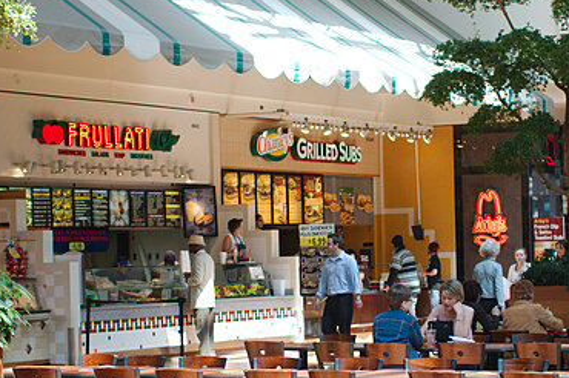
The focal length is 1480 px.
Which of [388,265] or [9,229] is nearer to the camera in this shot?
[9,229]

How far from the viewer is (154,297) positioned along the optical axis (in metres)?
16.6

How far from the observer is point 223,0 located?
52.6 ft

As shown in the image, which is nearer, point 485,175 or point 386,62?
point 386,62

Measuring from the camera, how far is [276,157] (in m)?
21.2

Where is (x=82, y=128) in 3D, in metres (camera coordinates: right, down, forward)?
(-2.37, -0.71, 17.59)

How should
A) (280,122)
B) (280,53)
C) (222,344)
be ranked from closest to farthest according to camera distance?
(280,53) → (222,344) → (280,122)

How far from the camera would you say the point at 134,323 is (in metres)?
16.2

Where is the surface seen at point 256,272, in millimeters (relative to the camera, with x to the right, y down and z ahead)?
(-356, 1050, 18585)

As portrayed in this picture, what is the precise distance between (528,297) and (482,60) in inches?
152

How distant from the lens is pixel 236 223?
17.8m

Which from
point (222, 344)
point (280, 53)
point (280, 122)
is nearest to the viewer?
point (280, 53)

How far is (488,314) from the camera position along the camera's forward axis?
13.2 metres

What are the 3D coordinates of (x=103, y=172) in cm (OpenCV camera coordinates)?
(-216, -19, 1786)

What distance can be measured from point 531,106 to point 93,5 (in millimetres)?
5316

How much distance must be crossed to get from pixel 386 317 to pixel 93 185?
25.5 feet

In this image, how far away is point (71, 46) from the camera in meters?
12.4

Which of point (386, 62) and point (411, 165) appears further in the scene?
point (411, 165)

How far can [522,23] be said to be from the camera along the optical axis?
22.9 metres

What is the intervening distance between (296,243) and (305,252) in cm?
40

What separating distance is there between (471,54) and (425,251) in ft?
28.7

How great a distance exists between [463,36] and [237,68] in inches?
376

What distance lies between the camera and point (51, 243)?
1564cm
